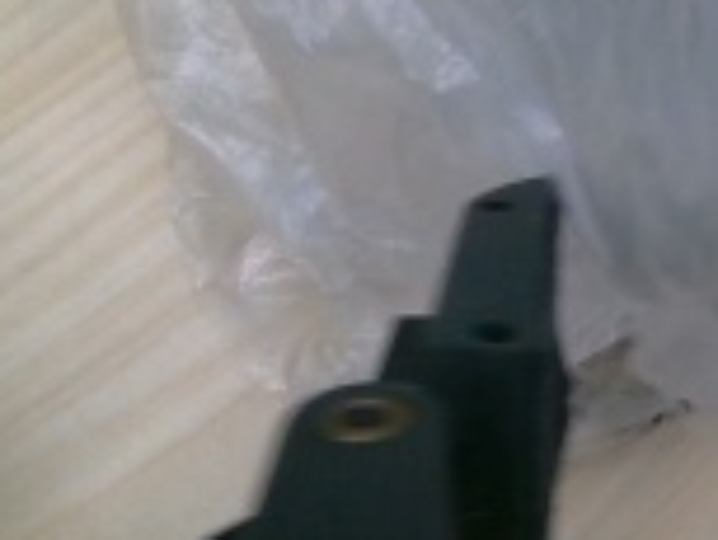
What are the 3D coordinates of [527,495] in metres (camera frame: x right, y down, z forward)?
(0.013, 0.018, 0.080)

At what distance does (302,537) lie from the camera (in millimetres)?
65

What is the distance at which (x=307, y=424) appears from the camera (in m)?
0.08

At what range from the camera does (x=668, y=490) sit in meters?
0.17

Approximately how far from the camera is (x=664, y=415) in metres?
0.18

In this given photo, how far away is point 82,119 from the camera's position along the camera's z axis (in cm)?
21.2

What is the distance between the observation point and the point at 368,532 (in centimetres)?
6.4

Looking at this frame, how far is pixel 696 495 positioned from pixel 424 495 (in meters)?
0.12

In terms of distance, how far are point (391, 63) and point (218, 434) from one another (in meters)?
0.08

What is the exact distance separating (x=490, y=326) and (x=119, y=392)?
120 mm

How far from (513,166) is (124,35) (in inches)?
4.66

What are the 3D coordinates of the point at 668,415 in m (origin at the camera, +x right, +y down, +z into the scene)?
(0.056, 0.026, 0.177)

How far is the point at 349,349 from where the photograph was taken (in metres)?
0.18

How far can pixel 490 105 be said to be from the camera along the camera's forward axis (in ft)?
0.42

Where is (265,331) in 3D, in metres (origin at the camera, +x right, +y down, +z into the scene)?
(-0.015, 0.011, 0.189)

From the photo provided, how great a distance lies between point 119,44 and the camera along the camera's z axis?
21.8 centimetres

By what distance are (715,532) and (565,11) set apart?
0.10 meters
